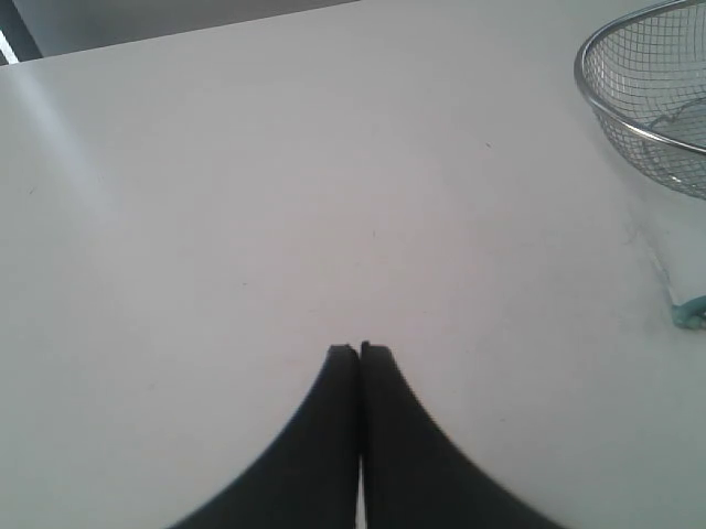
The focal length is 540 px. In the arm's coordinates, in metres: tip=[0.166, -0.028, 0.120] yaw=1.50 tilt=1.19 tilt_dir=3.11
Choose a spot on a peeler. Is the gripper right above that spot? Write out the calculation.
Peeler: at (692, 313)
Spot straight below the gripper: below the picture
Gap right in the picture ≈ 0.155 m
Gap up in the picture ≈ 0.108 m
Picture right, in the arm's axes = (cos(yaw), sin(yaw)) = (cos(1.50), sin(1.50)) = (0.071, 0.997)
Picture up, in the arm's axes = (-sin(yaw), cos(yaw)) = (-0.997, 0.071)
Move = gap right · picture right + gap up · picture up = 0.155 · (0.071, 0.997) + 0.108 · (-0.997, 0.071) = (-0.097, 0.162) m
Target = tip + move = (0.166, -0.028) + (-0.097, 0.162) = (0.069, 0.134) m
Length of the move = √((-0.097)² + 0.162²) = 0.189 m
Lined up (within 0.02 m)? 0.189 ≥ 0.02, so no
